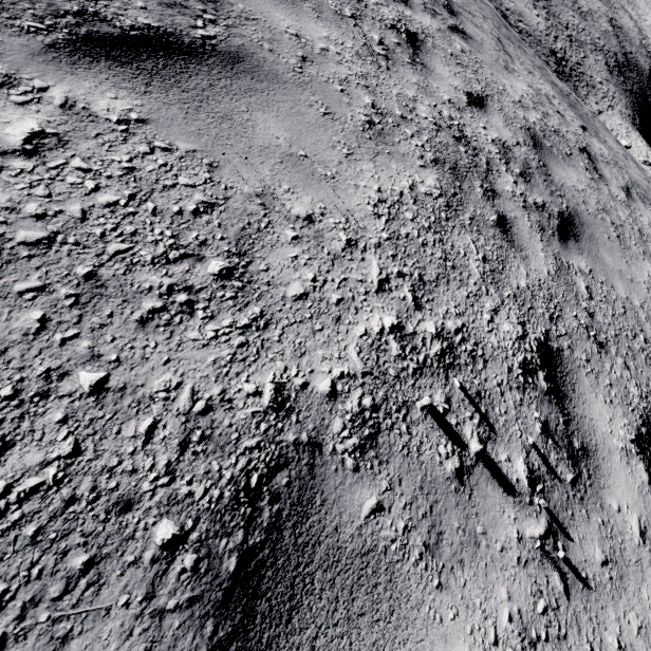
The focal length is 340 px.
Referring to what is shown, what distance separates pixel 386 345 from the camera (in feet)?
5.58

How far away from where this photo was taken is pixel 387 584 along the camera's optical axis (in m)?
1.20

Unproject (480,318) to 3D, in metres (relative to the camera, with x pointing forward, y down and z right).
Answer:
(2.18, -0.04, 1.01)

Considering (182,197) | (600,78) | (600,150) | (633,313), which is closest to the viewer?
(182,197)

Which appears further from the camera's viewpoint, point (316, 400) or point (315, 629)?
point (316, 400)

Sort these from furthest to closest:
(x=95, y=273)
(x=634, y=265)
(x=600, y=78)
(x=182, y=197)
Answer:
(x=600, y=78) → (x=634, y=265) → (x=182, y=197) → (x=95, y=273)

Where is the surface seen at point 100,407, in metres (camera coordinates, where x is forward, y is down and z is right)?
(1.04, 0.25, -0.69)

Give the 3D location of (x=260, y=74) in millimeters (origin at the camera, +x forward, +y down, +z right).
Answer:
(2203, -1635, -423)

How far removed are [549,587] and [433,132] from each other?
3393mm

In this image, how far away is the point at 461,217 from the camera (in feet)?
8.74

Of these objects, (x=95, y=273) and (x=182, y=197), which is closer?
(x=95, y=273)

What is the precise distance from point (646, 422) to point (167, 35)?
4.23 meters

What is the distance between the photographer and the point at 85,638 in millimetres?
828

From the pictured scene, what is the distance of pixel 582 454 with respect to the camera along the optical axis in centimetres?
206

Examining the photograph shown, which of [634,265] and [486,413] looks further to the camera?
[634,265]

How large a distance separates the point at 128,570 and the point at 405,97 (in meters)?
3.82

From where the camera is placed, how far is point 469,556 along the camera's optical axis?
1.40 m

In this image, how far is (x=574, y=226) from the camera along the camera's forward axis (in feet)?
12.6

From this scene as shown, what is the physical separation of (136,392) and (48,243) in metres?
0.61

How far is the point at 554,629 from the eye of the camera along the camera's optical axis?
4.72ft

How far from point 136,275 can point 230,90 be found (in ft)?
4.61

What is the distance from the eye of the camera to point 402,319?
1.84 meters

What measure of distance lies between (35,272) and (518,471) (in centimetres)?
225
